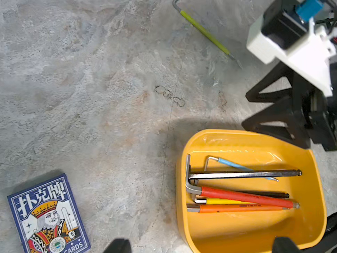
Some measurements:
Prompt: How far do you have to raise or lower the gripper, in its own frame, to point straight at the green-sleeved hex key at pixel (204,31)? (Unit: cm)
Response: 2.0 cm up

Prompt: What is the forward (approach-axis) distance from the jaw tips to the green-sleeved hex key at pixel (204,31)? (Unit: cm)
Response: 42.7 cm

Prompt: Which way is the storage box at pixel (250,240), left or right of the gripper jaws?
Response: right

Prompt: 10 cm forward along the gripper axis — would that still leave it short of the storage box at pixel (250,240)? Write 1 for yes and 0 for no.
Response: 1

